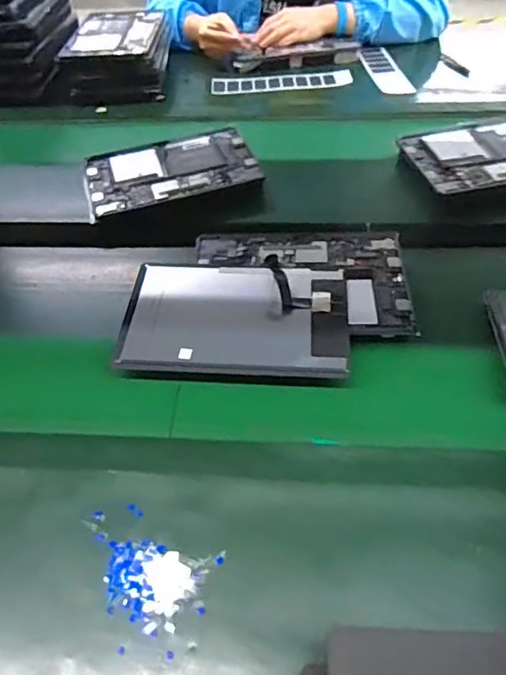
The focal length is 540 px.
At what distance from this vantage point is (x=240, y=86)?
3.409 ft

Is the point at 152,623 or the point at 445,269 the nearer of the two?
the point at 152,623

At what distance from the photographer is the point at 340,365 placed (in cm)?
56.3

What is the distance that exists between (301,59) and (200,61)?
8.21 inches

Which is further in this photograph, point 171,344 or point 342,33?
point 342,33

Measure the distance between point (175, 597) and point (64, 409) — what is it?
214mm

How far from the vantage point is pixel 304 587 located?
17.66 inches

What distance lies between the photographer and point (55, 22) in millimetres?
1022

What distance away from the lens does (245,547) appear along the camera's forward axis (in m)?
0.47

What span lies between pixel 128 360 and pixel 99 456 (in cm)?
10.3

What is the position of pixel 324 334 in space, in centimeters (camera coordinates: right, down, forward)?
(7.7, -0.4, 58.5)

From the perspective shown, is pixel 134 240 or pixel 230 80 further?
pixel 230 80

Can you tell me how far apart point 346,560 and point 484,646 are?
0.401ft

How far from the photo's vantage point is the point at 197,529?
483mm

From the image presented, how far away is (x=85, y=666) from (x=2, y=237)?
2.057ft

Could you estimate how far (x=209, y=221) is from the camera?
0.85 meters

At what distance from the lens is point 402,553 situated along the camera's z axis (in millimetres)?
464

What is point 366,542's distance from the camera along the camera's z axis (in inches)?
18.43

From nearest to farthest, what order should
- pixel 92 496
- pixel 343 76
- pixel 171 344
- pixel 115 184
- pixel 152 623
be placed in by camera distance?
pixel 152 623 → pixel 92 496 → pixel 171 344 → pixel 115 184 → pixel 343 76

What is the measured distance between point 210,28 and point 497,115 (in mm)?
564

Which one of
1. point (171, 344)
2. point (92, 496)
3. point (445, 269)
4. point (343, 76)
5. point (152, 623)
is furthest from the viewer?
point (343, 76)

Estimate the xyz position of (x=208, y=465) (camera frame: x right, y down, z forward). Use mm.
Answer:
(-43, 122, 521)

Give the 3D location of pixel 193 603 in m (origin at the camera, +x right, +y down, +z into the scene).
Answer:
(-0.049, 0.217, 0.447)
